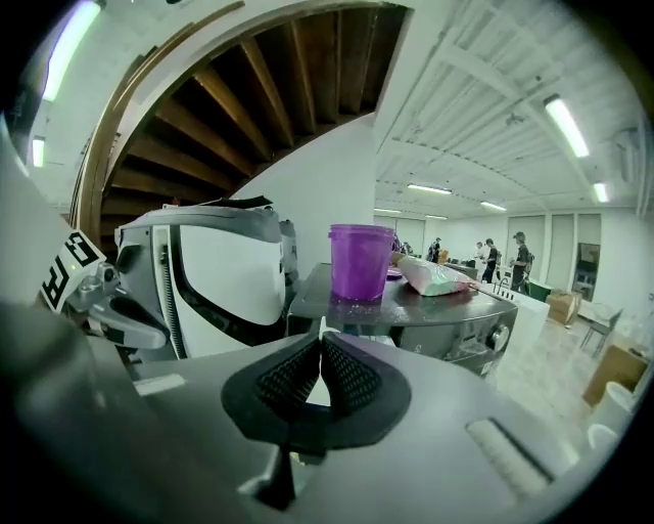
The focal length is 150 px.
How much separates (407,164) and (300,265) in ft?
9.505

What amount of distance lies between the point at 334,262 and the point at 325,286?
87mm

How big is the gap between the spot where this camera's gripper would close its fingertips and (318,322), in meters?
0.172

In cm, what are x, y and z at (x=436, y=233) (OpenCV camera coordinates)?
(339.2, -72.0, 405.7)

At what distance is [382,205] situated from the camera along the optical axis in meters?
3.898

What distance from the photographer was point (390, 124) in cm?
138.5

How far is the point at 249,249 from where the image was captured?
1.410 feet

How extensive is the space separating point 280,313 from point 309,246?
119.2cm

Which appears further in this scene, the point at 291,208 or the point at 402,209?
the point at 402,209

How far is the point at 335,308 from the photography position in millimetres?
296

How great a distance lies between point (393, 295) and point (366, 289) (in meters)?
0.095

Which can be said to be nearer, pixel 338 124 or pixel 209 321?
pixel 209 321

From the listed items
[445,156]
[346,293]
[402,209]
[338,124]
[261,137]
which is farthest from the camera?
[402,209]

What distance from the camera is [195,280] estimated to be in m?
0.366

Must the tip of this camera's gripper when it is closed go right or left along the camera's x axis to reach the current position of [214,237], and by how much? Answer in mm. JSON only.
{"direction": "left", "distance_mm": 299}

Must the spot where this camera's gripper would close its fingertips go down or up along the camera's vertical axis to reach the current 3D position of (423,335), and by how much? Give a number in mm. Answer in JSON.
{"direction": "down", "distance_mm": 87}

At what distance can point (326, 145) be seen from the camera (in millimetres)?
1494

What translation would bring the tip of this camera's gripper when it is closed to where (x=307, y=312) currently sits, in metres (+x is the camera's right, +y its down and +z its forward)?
(-0.026, 0.048, 0.166)

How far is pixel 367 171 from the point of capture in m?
1.600

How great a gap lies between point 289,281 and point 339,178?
3.975ft

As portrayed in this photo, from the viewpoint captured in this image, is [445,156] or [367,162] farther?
[445,156]

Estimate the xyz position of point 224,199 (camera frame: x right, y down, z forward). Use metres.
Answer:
(-0.368, -0.214, 0.488)

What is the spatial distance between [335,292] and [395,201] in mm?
4271

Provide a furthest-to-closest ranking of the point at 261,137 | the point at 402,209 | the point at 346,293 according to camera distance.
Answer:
the point at 402,209
the point at 261,137
the point at 346,293

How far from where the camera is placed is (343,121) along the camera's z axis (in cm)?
135.8

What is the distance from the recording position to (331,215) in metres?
1.658

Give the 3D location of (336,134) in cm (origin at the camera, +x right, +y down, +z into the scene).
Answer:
(13.3, -138.6, 146.9)
